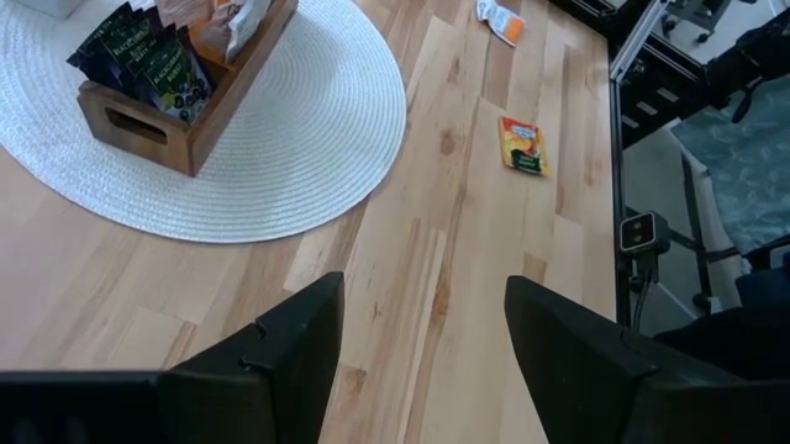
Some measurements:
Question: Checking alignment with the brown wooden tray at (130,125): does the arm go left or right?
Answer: Left, that's it.

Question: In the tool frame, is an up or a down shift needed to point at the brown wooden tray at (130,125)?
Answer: It's up in the gripper's frame.

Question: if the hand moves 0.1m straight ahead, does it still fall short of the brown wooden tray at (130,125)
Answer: Yes

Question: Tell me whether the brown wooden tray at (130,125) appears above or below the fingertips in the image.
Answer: In the image, the brown wooden tray at (130,125) is above the fingertips.

